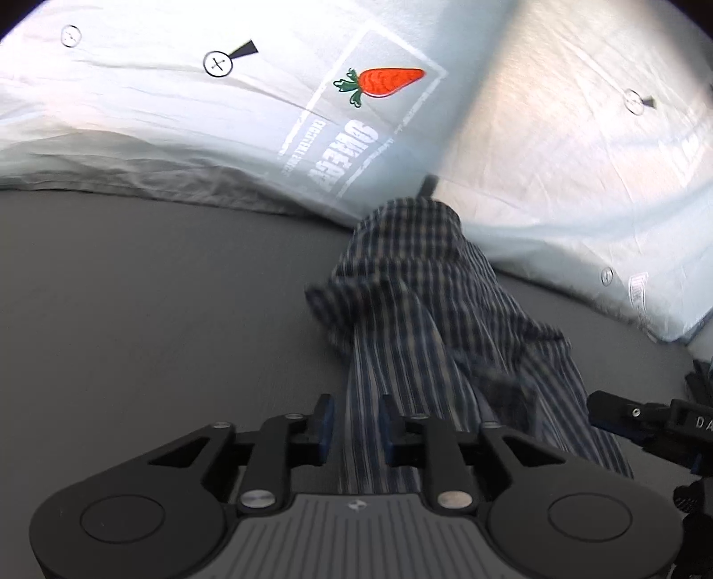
(1) Quick one: pixel column 411, row 429 or pixel column 580, row 424, which is farther out from the camera?
Solution: pixel column 580, row 424
(2) Pixel column 130, row 349 to pixel column 411, row 429, how far (inches)? Digits only.
Solution: 7
(3) Could you estimate how far pixel column 78, row 260 is from the camera (inches)? Digits only.
Solution: 8
(4) distance from camera to pixel column 274, row 336 (inches)? Digits only.
Solution: 9
(5) So which is further, pixel column 352, row 220 or pixel column 130, row 349?
Solution: pixel column 352, row 220
